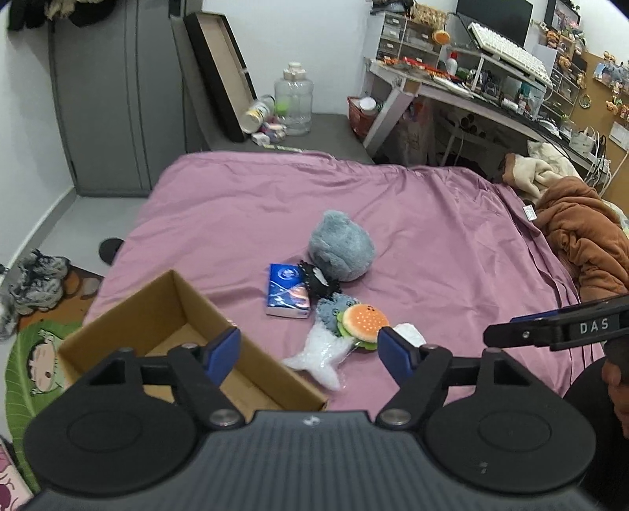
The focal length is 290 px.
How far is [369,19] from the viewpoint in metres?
0.742

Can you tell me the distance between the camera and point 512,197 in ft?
2.047

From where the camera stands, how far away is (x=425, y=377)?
74mm

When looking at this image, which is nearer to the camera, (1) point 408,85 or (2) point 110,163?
(1) point 408,85

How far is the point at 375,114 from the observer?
30.33 inches

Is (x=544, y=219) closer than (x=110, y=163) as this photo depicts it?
Yes

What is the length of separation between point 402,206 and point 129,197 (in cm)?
132.7

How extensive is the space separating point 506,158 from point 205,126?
0.857 m

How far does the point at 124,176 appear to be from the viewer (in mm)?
1197

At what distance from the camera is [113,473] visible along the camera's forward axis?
35mm

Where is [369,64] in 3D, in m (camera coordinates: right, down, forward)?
(0.202, -0.679, 0.822)

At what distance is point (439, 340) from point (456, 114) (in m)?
0.943

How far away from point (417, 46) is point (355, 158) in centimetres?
47.9

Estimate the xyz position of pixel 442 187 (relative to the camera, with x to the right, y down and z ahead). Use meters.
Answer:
(0.295, -0.167, 0.594)

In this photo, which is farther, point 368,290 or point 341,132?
point 341,132

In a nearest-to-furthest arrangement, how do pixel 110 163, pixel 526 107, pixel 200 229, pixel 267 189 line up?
pixel 200 229, pixel 267 189, pixel 526 107, pixel 110 163

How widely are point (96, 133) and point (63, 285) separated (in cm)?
73.0

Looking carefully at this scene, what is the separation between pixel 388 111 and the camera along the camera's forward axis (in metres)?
0.664

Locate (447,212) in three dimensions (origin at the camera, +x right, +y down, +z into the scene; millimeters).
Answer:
(274, -100, 535)

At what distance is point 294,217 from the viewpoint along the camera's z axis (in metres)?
0.493

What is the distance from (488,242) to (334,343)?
43.1 cm

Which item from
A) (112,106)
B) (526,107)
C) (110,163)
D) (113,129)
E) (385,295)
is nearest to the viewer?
(385,295)

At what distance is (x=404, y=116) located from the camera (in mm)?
915
